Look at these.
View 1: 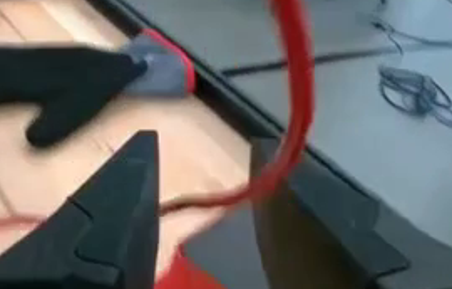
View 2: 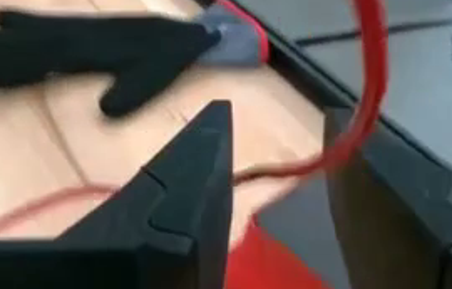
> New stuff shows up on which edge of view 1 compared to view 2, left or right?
Right.
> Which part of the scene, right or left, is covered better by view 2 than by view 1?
Left.
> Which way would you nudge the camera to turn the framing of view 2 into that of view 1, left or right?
Right.
